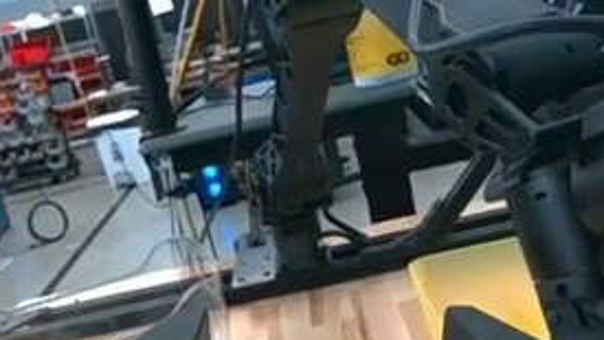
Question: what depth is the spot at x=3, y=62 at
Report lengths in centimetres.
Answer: 480.9

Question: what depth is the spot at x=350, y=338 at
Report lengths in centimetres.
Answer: 64.1

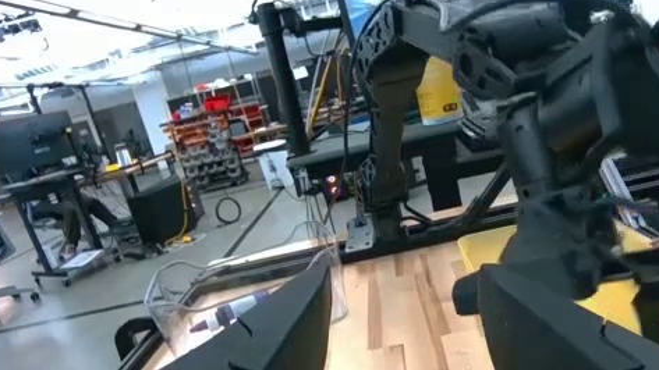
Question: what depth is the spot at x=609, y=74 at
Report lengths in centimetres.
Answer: 22.4

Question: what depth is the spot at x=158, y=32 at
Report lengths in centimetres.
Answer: 478.4

